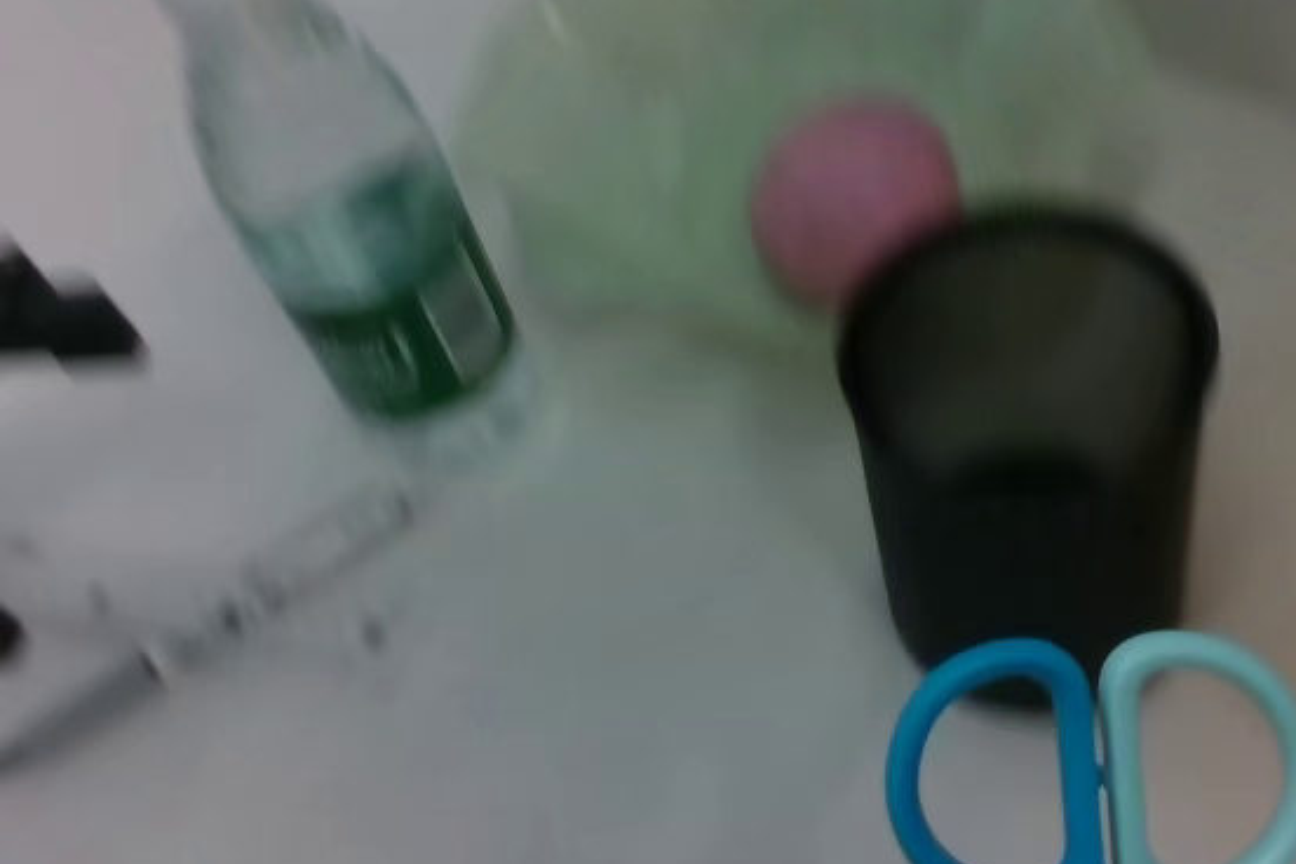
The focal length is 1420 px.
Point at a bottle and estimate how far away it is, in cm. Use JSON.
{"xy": [355, 179], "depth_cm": 36.5}
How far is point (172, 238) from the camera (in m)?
0.545
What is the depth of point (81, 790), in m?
0.404
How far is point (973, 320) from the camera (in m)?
0.345
